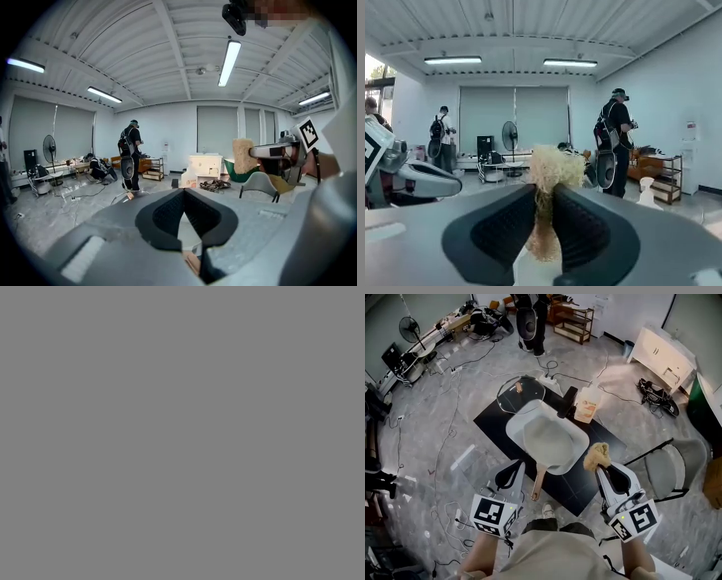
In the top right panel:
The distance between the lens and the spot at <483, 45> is 2.08 meters.
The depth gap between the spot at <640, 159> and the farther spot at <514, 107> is 1.83 meters.
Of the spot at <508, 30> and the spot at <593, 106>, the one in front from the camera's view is the spot at <508, 30>.
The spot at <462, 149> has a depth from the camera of 4.05 meters.
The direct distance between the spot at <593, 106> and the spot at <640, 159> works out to 2.49 meters.
